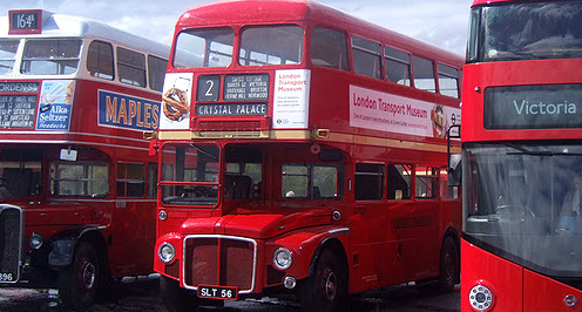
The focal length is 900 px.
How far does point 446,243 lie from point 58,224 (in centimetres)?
676

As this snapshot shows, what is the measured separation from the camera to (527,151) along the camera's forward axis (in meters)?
9.35

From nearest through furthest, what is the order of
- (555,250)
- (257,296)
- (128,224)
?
1. (555,250)
2. (257,296)
3. (128,224)

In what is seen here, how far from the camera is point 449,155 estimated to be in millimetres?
10315

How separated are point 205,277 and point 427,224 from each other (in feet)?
16.5

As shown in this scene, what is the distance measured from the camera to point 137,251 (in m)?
15.5

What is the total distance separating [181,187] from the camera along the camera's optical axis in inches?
500

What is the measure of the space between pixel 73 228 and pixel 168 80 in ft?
9.59

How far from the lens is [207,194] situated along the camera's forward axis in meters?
12.5

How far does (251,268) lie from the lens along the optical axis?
37.8ft

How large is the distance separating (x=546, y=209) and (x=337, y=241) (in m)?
3.80

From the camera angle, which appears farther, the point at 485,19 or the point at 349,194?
the point at 349,194

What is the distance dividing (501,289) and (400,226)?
5070 millimetres

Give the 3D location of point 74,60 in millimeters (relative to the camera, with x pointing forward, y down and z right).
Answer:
(14057, -1474, -3334)

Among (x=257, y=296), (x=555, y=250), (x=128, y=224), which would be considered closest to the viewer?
(x=555, y=250)

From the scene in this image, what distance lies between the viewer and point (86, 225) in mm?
14192

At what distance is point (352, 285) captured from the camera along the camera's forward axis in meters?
12.8

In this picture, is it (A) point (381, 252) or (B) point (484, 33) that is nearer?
(B) point (484, 33)

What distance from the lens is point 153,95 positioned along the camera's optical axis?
52.9 ft

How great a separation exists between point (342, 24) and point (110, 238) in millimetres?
5194

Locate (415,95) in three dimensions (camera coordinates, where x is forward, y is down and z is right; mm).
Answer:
(15070, -1013, 2093)

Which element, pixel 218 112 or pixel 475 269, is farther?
pixel 218 112

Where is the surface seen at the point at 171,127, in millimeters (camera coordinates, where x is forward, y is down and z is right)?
(12703, -402, -1664)
